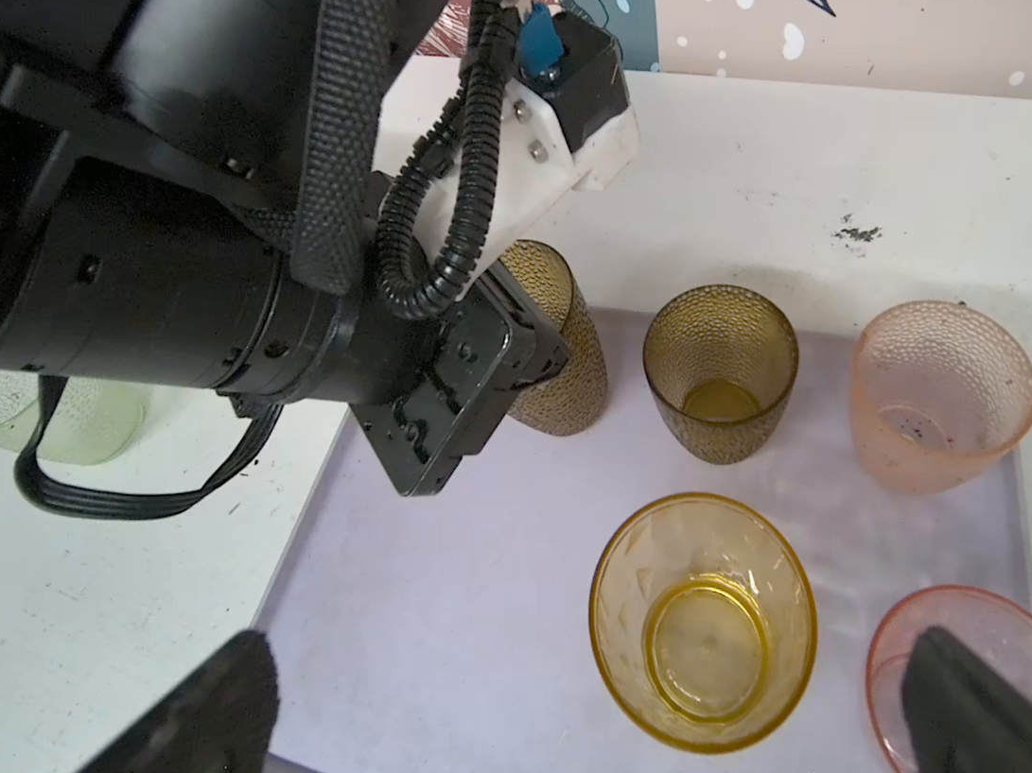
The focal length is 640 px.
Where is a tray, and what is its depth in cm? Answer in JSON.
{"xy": [453, 728], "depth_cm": 31.1}
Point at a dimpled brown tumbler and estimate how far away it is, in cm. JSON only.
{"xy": [718, 338], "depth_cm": 35.6}
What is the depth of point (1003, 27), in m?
0.454
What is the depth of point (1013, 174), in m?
0.430
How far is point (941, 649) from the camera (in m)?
0.087
